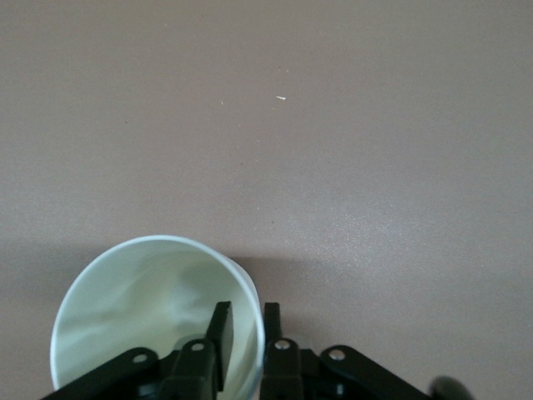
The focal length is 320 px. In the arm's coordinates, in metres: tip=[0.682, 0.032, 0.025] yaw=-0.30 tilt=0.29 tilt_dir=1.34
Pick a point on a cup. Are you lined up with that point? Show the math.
Cup: pixel (151, 292)
Spot straight below the gripper: (250, 311)
Gap right in the picture ≈ -0.051 m
Gap up in the picture ≈ 0.012 m
Picture right, in the arm's axes = (cos(yaw), sin(yaw)) = (cos(-0.30), sin(-0.30)) = (0.955, -0.296)
Picture up, in the arm's axes = (-sin(yaw), cos(yaw)) = (0.296, 0.955)
Move = gap right · picture right + gap up · picture up = -0.051 · (0.955, -0.296) + 0.012 · (0.296, 0.955) = (-0.045, 0.027) m
New position = tip + move = (0.682, 0.032) + (-0.045, 0.027) = (0.637, 0.059) m
Distance to move = √((-0.045)² + 0.027²) = 0.052 m
Lined up (within 0.02 m)? 0.052 ≥ 0.02, so no
